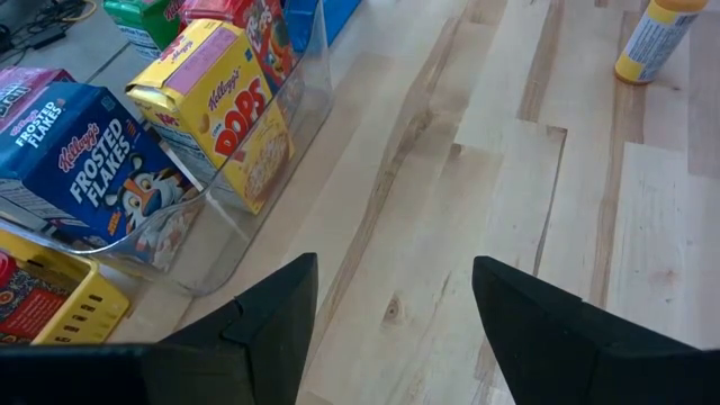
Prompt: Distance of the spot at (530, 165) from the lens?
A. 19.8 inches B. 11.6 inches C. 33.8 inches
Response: B.

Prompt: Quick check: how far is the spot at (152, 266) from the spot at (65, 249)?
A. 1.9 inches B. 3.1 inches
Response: A.

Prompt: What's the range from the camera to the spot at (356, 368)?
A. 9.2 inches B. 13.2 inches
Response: A.

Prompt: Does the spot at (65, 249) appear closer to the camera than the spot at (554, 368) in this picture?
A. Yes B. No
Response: B.

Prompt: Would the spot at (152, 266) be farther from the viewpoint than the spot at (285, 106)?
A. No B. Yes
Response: A.

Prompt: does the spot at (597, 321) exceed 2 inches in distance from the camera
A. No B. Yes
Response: B.

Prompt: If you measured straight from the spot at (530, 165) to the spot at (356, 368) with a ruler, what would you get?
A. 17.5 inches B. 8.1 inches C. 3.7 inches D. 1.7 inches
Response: B.

